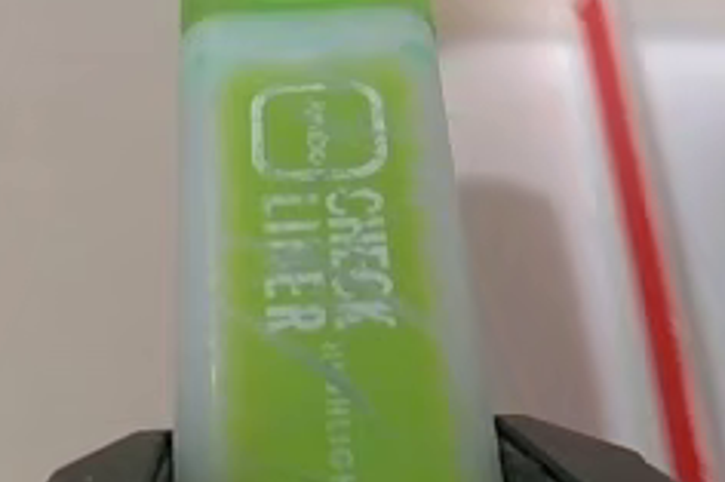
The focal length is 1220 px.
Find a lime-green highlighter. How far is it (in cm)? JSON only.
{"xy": [342, 369], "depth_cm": 9.1}
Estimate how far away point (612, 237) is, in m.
0.165
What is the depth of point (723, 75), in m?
0.179
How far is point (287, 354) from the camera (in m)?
0.093
